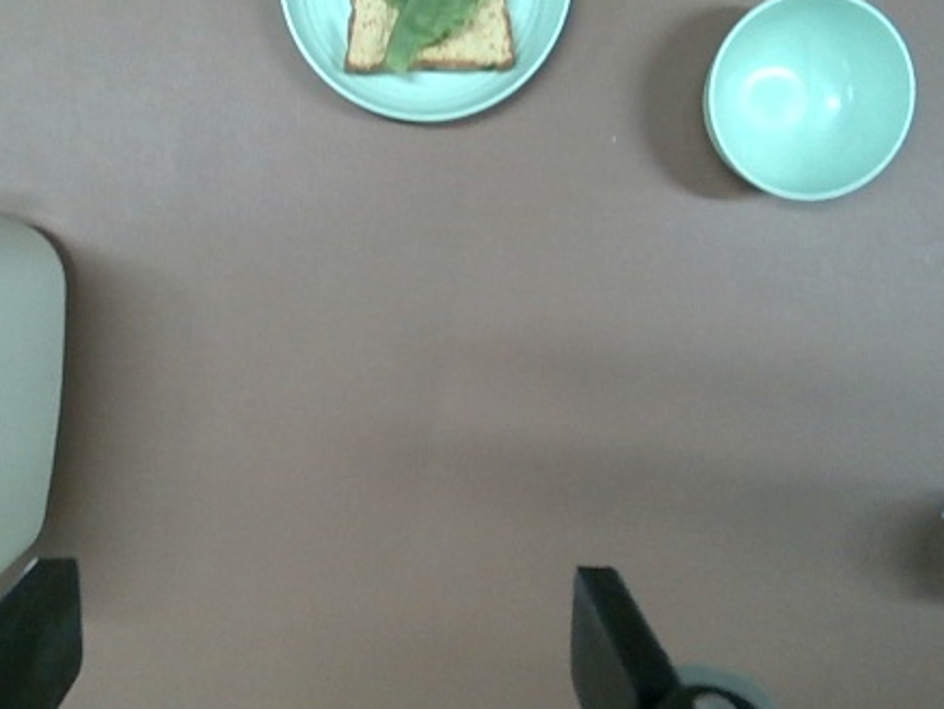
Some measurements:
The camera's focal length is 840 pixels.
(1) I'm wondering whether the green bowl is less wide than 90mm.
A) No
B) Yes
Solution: A) No
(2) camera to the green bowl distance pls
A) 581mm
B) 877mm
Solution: A) 581mm
